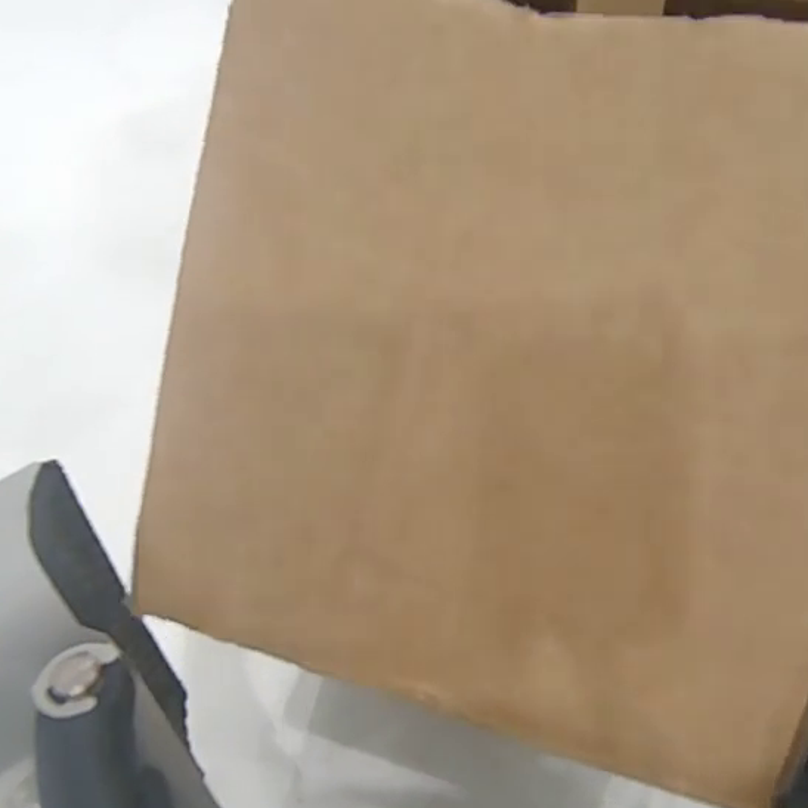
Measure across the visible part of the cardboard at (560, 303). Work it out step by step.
Actual size ≈ 8.0 cm
Edges: (461, 715), (630, 18)
Size in the image = √((630 − 461)² + (715 − 18)²) = 717 px
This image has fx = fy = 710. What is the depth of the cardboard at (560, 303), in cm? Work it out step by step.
Distance from the camera = focal length × actual size ÷ size in the image = 710 × 8.0 ÷ 717 = 7.9 cm
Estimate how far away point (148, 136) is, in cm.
27.1
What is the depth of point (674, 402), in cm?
7.6
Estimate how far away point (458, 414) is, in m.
0.082
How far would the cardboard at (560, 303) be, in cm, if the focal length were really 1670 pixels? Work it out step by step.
Distance from the camera = focal length × actual size ÷ size in the image = 1670 × 8.0 ÷ 717 = 18.6 cm
